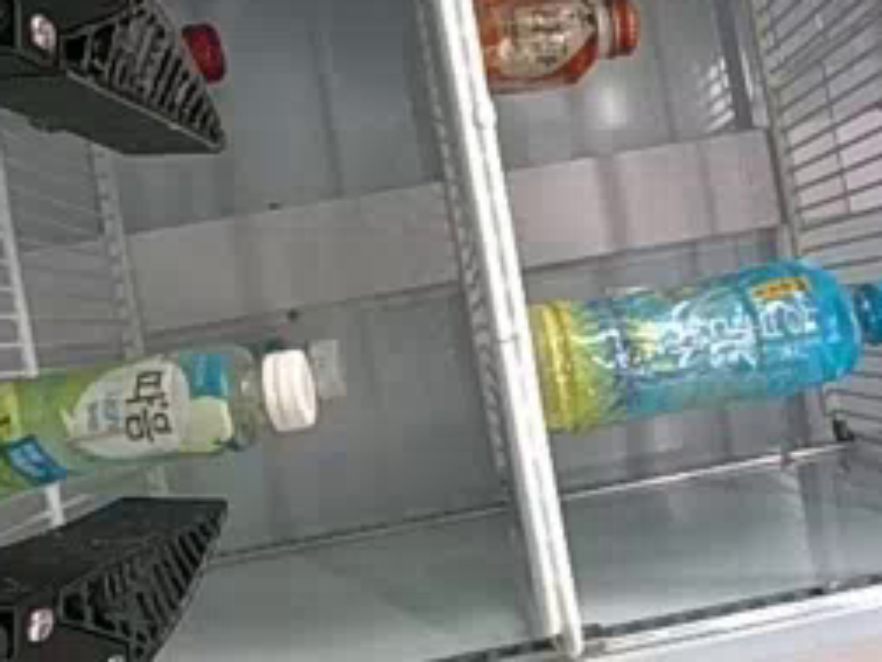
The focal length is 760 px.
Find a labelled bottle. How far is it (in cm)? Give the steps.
Position in the image: (754, 334)
Edge pixels: (722, 277), (742, 397)
Apparent span = sqrt((742 - 722)^2 + (397 - 277)^2) = 122 px
Real span: about 5.9 cm
Distance from the camera = focal length * real span / apparent span = 760 * 5.9 / 122 = 36.8 cm
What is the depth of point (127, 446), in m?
0.35
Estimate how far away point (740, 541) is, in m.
0.44
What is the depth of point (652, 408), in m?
0.36
